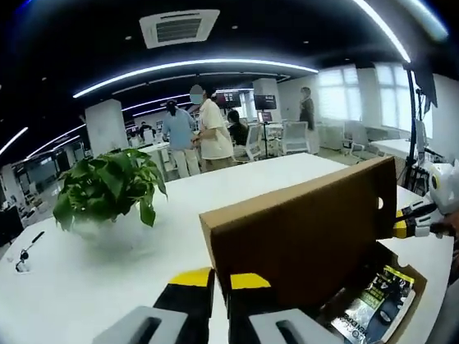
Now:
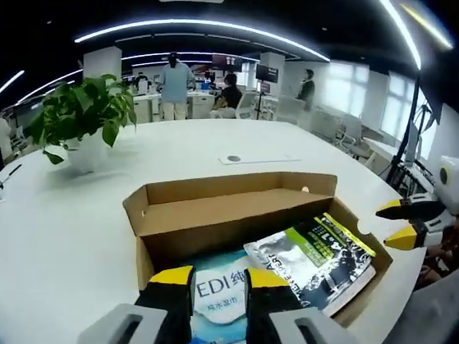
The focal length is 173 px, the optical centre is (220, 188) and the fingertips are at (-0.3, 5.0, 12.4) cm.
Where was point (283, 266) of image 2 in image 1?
[350, 317]
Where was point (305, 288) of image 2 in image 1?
[368, 328]
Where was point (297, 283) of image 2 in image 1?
[362, 326]
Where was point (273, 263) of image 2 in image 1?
[344, 318]
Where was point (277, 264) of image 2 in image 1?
[346, 318]
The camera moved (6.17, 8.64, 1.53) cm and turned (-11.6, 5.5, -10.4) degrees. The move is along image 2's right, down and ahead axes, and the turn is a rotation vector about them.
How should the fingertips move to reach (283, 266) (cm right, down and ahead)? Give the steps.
Match in image 1: (350, 317)
Lens distortion: too large to triangulate
Estimated depth ≈ 17.1 cm
Right of the camera ≈ 7.1 cm
Down from the camera ≈ 8.7 cm
Offset = (right, down, depth) − fingertips = (7.1, 8.7, 17.1) − (-0.3, 5.0, 12.4) = (7.4, 3.7, 4.7) cm
Would the fingertips close on that exact spot? no
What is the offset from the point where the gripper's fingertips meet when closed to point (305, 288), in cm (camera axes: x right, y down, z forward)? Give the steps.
Match in image 1: (368, 328)
Lens distortion: too large to triangulate
Estimated depth ≈ 14.4 cm
Right of the camera ≈ 8.9 cm
Down from the camera ≈ 10.5 cm
Offset = (right, down, depth) − fingertips = (8.9, 10.5, 14.4) − (-0.3, 5.0, 12.4) = (9.2, 5.5, 2.0) cm
Would the fingertips close on that exact spot? no
